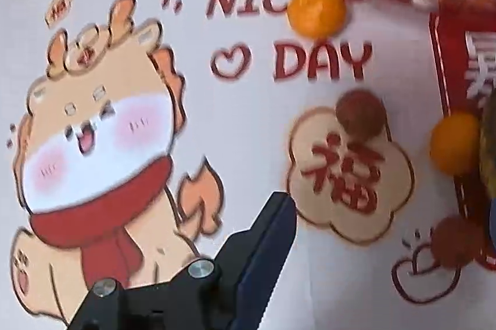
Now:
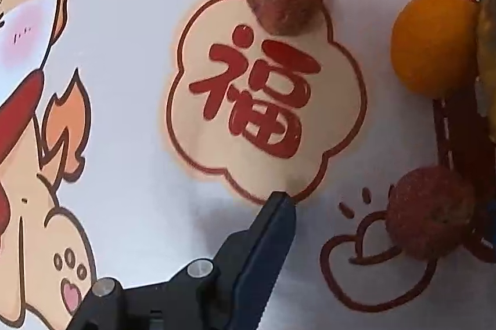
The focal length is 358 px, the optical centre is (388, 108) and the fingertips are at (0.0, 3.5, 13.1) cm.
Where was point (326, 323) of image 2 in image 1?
[395, 313]
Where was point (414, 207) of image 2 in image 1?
[446, 239]
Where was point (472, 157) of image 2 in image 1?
[478, 209]
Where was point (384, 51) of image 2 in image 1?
[423, 147]
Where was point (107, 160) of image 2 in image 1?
[239, 221]
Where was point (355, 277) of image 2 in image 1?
[413, 283]
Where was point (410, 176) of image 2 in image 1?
[442, 221]
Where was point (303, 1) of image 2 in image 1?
[376, 121]
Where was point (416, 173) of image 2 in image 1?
[446, 219]
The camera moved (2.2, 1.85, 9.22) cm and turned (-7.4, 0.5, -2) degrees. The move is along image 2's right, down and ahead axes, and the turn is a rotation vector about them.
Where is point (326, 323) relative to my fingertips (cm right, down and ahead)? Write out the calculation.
Same point in image 1: (395, 313)
Lens distortion: too large to triangulate
Depth by eye ≈ 11.5 cm
Right of the camera ≈ -2.3 cm
Down from the camera ≈ 8.1 cm
Offset = (right, down, depth) - fingertips = (-2.3, 8.1, 11.5) - (0.0, 3.5, 13.1) = (-2.3, 4.6, -1.6) cm
If I closed now, would that point be between the fingertips? no
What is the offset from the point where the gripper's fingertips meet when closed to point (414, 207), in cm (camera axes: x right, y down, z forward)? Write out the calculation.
Same point in image 1: (446, 239)
Lens distortion: too large to triangulate
Depth by eye ≈ 11.1 cm
Right of the camera = (x - centre x) × depth / focal length = (414 - 388) × 11.1 / 358 = 0.8 cm
Down from the camera = (y - centre y) × depth / focal length = (207 - 108) × 11.1 / 358 = 3.1 cm
Offset = (right, down, depth) - fingertips = (0.8, 3.1, 11.1) - (0.0, 3.5, 13.1) = (0.8, -0.4, -2.0) cm
If I closed now, would that point be between the fingertips? yes
